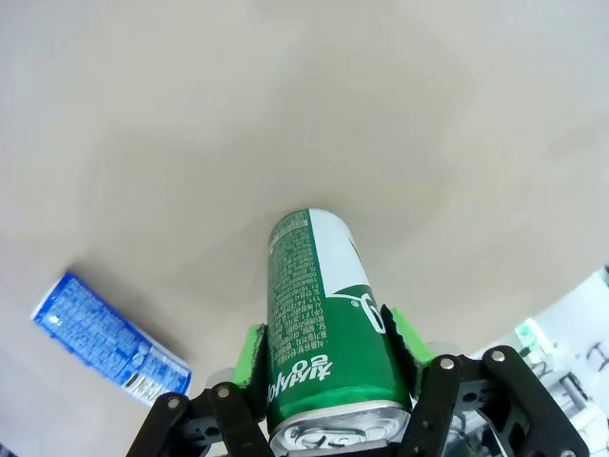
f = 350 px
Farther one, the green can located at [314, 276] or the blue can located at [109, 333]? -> the blue can
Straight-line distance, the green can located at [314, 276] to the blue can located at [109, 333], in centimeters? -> around 16.7 centimeters
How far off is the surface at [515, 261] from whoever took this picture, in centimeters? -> around 25.8 centimeters
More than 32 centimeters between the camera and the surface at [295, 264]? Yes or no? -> no
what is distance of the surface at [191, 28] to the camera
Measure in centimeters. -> around 15.9 centimeters
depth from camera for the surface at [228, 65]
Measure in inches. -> around 6.8 inches
